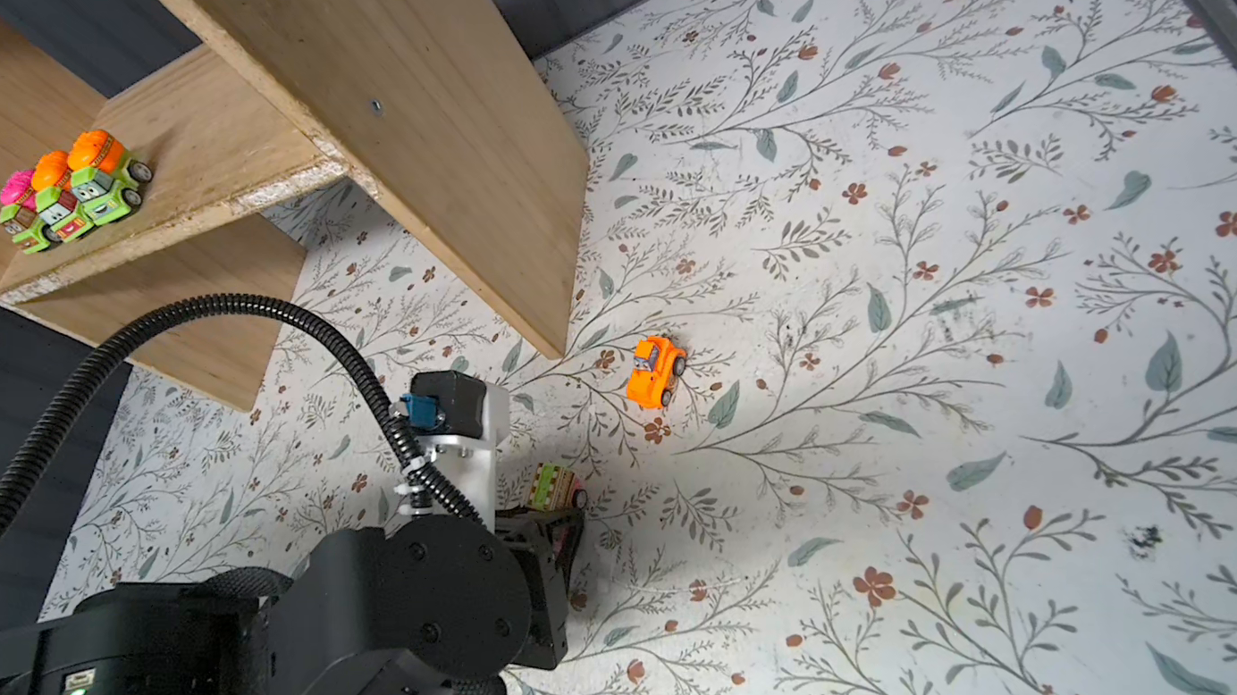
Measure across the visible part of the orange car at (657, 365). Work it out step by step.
Physical span ≈ 4.7 cm
Endpoints: (643, 408), (666, 339)
Apparent span = sqrt((666 - 643)^2 + (408 - 339)^2) = 73 px
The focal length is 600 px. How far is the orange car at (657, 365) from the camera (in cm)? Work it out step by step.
Distance = focal length * physical span / apparent span = 600 * 4.7 / 73 = 38.6 cm
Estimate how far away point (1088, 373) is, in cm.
31.3
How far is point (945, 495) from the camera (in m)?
0.320
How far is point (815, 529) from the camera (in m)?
0.342
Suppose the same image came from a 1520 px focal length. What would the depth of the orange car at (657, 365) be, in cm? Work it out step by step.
Distance = focal length * physical span / apparent span = 1520 * 4.7 / 73 = 97.9 cm
